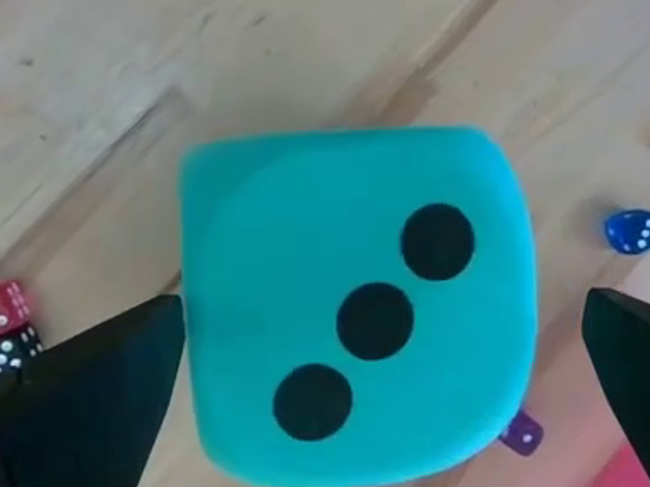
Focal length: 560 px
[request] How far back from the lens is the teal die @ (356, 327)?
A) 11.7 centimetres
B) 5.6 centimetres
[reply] A)
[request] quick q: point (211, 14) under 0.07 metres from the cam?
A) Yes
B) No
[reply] B)
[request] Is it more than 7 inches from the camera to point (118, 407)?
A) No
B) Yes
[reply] A)
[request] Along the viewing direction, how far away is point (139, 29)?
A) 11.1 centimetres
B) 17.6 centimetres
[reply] B)
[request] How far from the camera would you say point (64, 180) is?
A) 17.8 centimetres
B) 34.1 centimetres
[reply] A)
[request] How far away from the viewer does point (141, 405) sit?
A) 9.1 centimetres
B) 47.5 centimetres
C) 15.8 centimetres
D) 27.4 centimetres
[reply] A)
